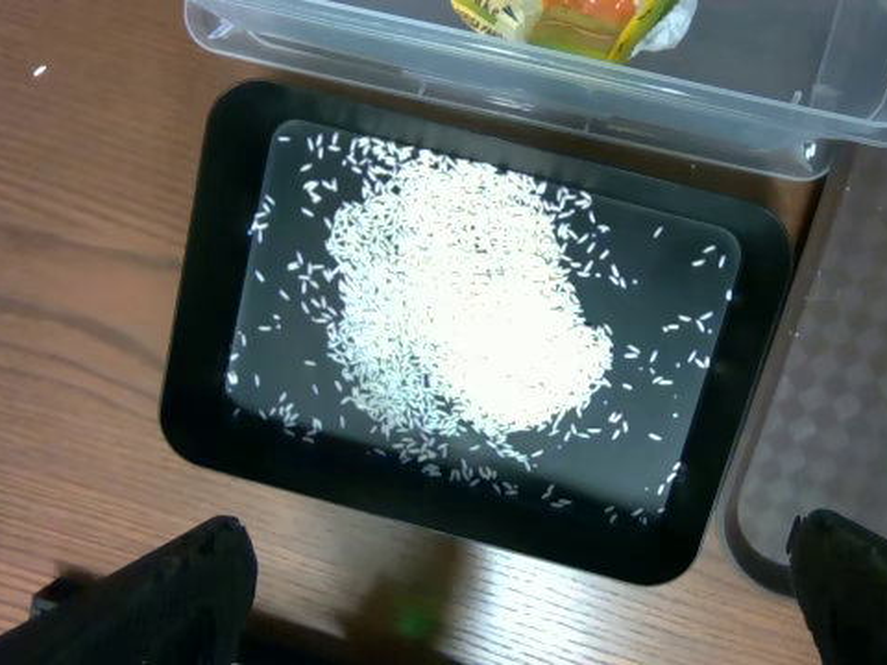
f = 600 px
The side of the gripper that the black tray located at (243, 446) is on is the left.
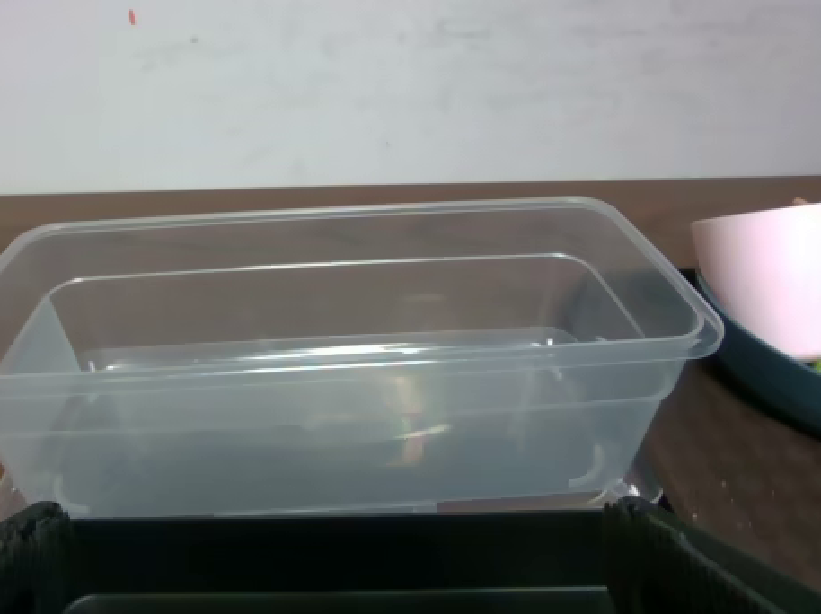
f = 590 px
The side of the gripper that the pale pink cup located at (773, 252) is on is the right.
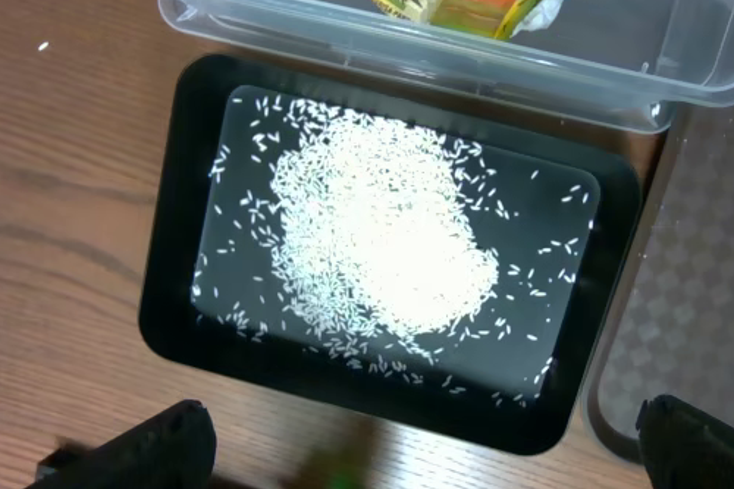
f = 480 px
The side of the gripper that the black tray located at (517, 428) is on is the right.
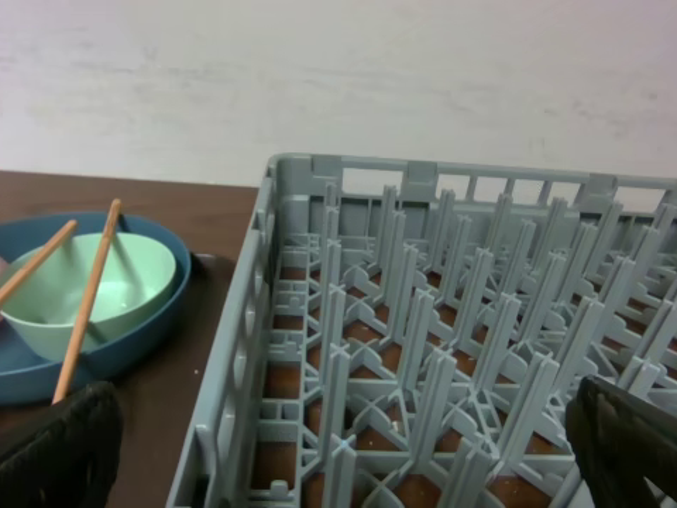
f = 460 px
The side of the gripper that the mint green bowl located at (38, 311) is on is the left.
